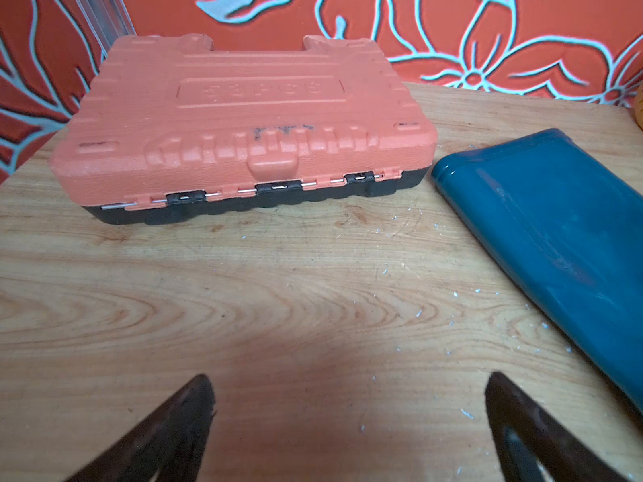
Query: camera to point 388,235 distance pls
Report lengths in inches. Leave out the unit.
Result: 8.5
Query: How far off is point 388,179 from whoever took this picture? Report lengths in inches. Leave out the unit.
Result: 8.5
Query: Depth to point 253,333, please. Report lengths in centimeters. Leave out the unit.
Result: 17.4
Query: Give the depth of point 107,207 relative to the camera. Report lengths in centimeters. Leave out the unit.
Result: 19.1
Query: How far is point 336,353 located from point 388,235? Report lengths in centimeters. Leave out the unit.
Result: 9.6
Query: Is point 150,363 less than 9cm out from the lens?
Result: Nope
